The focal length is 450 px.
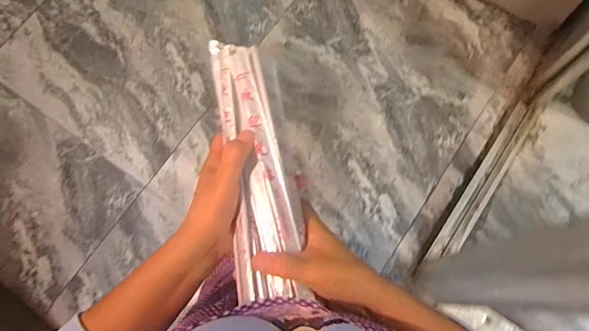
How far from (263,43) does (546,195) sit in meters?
1.124

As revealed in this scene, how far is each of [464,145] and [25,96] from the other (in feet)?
5.270

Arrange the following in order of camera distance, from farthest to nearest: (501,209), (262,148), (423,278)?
(501,209)
(423,278)
(262,148)

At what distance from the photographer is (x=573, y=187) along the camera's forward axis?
1506mm

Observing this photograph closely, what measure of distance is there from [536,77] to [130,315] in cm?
157.5

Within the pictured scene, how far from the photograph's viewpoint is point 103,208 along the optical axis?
1.565m

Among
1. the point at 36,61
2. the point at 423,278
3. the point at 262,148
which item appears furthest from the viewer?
the point at 36,61

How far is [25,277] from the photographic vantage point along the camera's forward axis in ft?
4.782

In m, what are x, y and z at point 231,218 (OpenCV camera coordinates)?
(-0.060, 0.050, 0.423)

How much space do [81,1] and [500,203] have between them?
68.47 inches

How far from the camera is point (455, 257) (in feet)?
4.484

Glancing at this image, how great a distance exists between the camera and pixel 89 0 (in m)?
1.757

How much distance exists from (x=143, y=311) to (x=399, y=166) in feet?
4.171

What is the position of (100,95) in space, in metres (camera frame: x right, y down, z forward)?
(-0.713, -0.256, 1.641)

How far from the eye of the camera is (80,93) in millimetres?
1650

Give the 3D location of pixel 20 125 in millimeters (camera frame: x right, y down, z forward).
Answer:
(-994, -144, 1624)

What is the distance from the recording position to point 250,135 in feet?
1.391

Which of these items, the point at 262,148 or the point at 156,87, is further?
the point at 156,87

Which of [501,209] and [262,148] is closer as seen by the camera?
[262,148]

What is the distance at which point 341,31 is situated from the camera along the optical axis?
65.38 inches

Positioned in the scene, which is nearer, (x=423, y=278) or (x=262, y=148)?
(x=262, y=148)

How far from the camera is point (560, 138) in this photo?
1535 mm

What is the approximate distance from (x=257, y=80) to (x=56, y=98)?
1492 millimetres
